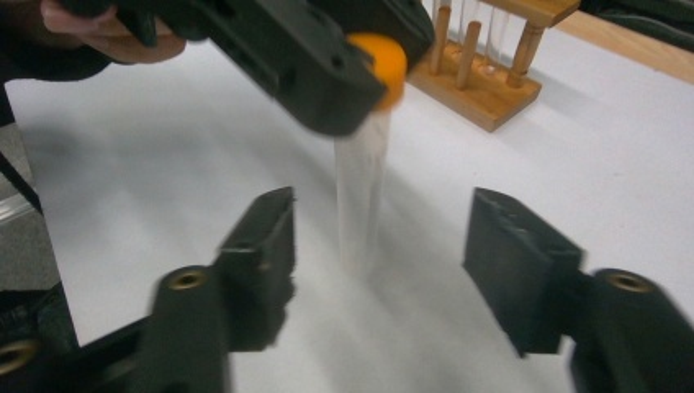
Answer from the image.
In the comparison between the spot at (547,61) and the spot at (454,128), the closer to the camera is the spot at (454,128).
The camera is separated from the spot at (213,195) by 10.4 inches.
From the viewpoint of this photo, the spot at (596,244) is 8.9 inches away.
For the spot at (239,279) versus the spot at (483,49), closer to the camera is the spot at (239,279).
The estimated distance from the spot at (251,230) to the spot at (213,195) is 8.0 inches.
